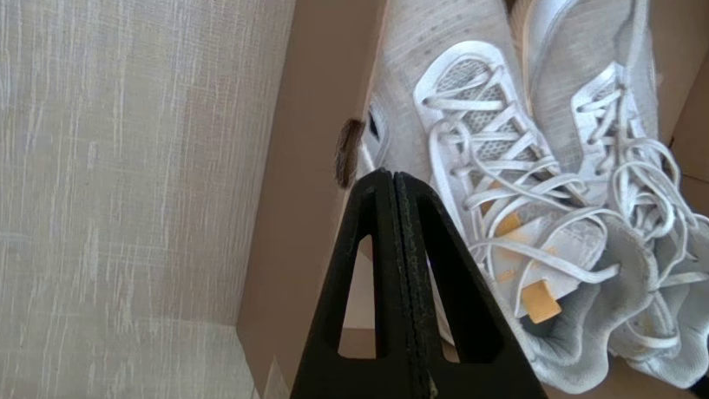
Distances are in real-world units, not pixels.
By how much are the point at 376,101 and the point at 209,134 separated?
0.098m

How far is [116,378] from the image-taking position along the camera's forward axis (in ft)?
1.141

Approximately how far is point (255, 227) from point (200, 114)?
7.5cm

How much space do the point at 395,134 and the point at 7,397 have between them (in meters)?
0.276

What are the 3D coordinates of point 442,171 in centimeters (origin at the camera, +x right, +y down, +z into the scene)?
(4.4, -1.6, 29.6)

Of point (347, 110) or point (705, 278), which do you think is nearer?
point (347, 110)

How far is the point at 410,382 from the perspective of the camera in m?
0.077

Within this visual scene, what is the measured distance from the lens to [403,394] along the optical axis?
75 millimetres

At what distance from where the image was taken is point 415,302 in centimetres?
9.1

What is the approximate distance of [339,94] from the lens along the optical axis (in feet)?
0.786

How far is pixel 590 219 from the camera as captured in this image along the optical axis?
0.957ft

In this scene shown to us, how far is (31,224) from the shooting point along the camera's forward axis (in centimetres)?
30.4

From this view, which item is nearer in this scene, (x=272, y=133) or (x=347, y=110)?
(x=347, y=110)

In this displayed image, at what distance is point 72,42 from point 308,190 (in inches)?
5.69

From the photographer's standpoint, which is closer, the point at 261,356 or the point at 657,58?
the point at 261,356

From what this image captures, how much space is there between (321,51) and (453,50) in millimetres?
70

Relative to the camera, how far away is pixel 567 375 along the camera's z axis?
31.5 cm

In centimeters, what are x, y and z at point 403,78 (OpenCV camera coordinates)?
(2.4, -6.3, 29.2)

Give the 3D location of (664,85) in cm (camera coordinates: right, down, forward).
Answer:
(22.6, -8.4, 42.1)

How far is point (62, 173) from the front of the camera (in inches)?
11.88

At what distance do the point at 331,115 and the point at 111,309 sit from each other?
0.626 feet
